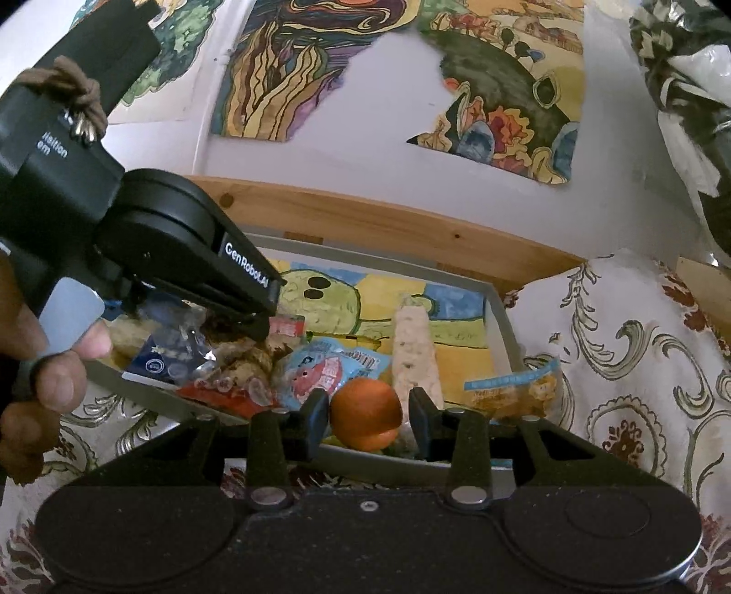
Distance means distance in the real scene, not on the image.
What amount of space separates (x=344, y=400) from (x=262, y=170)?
40.6cm

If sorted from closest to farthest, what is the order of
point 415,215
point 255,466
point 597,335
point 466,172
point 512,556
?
point 512,556, point 255,466, point 597,335, point 415,215, point 466,172

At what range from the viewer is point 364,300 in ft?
1.14

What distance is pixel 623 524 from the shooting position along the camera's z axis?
0.04 meters

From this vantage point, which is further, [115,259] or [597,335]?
[597,335]

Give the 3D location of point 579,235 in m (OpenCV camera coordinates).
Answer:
(0.310, -0.118, 0.428)

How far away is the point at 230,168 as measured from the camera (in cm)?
43.4

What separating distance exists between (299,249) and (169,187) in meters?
0.30

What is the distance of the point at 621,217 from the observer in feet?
1.34

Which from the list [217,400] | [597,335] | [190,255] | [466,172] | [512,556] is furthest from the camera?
[466,172]

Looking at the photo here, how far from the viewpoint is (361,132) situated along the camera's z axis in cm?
41.1

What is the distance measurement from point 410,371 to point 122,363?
0.19 meters

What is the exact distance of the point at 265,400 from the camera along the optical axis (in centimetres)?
17.7

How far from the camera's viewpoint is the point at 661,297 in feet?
0.71

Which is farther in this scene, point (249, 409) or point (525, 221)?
point (525, 221)

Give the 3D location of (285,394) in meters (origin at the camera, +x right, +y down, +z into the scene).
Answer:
(-0.048, 0.045, 0.188)

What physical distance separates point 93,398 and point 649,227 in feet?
2.40

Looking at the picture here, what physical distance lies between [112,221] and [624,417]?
0.954 feet

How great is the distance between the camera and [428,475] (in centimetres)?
15.8

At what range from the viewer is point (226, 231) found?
10.7 centimetres

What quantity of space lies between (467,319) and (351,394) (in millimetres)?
234

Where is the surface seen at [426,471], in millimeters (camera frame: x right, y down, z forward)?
(29, 78, 156)

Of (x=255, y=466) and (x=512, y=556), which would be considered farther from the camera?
(x=255, y=466)
